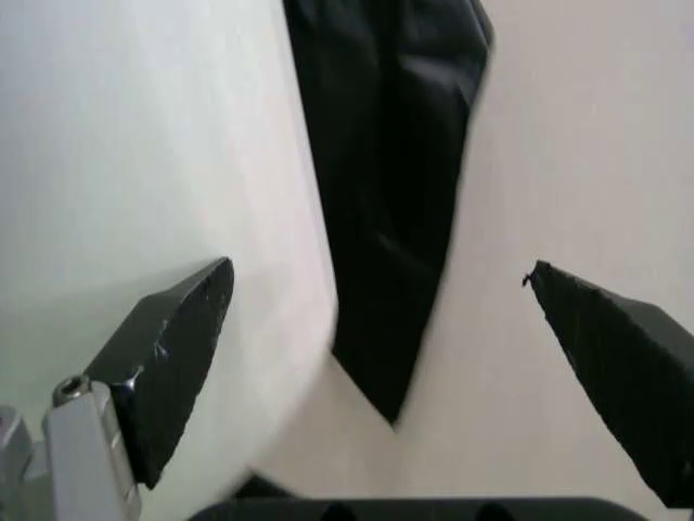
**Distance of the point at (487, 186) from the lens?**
33.8 cm

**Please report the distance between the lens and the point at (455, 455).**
38.1 cm

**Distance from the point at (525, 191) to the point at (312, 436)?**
31.2 cm

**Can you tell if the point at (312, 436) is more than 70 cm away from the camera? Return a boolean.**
false

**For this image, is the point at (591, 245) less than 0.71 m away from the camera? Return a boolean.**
true

